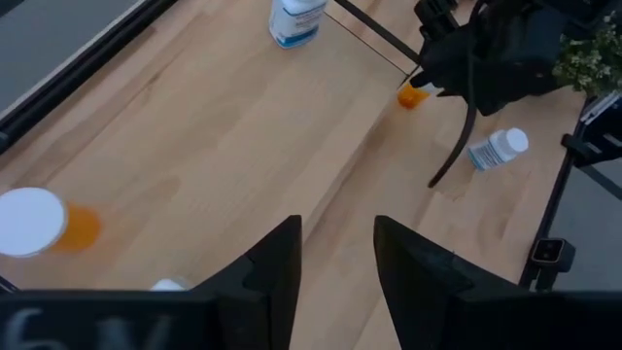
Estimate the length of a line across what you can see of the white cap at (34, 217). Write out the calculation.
Real size ≈ 4.4 cm
Opposite edges: (34, 188), (34, 254)
Apparent size = 254 − 188 = 66 px
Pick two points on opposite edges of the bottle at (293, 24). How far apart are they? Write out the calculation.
Real size ≈ 5.4 cm
Opposite edges: (269, 24), (319, 24)
Apparent size = 319 − 269 = 50 px
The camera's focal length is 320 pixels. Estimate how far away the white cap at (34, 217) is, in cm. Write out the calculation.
Depth = focal length × real size ÷ apparent size = 320 × 4.4 ÷ 66 = 21.3 cm
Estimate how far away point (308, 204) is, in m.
0.317
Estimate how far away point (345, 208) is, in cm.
48.1
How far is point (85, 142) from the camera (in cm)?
42.3
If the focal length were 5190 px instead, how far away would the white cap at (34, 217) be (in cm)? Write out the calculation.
Depth = focal length × real size ÷ apparent size = 5190 × 4.4 ÷ 66 = 346.0 cm
